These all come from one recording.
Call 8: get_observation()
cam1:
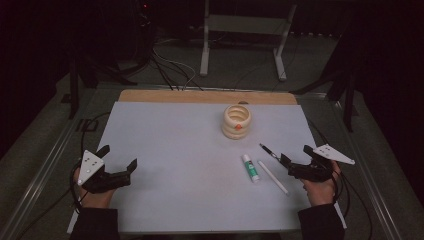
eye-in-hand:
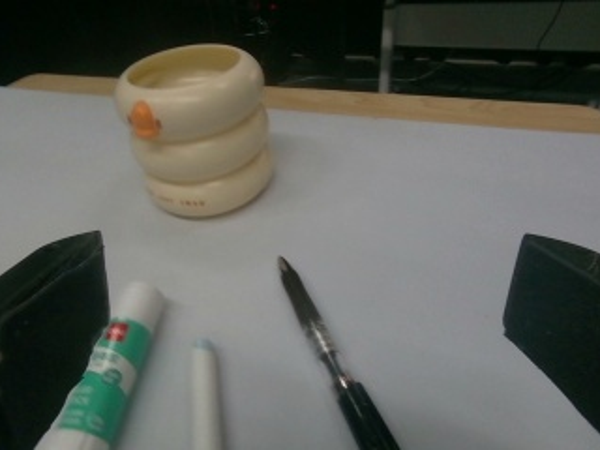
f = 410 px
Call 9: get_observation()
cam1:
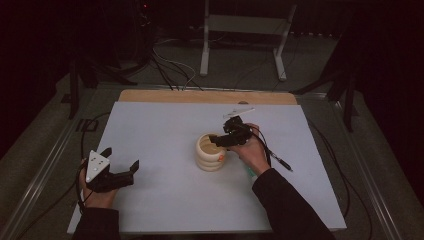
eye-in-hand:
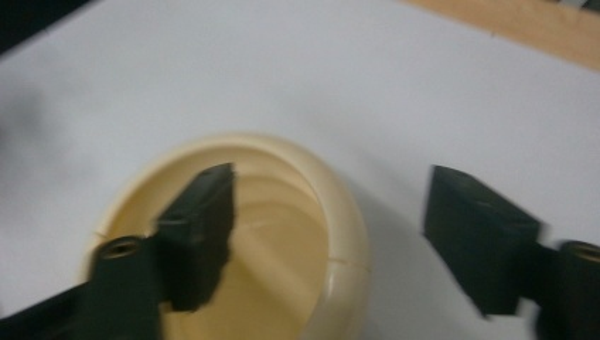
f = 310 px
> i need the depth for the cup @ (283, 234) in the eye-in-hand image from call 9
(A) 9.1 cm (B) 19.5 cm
(B)
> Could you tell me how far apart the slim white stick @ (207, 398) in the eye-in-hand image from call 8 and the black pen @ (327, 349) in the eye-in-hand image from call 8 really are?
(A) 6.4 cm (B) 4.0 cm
(A)
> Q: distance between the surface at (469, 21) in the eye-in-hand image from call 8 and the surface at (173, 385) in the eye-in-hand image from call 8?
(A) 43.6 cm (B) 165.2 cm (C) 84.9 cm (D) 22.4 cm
(B)
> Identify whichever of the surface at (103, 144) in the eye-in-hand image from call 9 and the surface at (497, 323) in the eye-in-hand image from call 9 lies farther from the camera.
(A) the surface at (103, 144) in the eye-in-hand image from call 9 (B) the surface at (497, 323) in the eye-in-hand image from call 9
(A)
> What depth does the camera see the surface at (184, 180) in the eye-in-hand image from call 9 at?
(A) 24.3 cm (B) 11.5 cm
(B)
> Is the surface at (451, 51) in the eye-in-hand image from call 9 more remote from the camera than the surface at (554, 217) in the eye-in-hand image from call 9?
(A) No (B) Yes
(B)
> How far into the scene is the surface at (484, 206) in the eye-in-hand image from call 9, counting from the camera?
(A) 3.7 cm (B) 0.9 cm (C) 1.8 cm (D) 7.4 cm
(D)
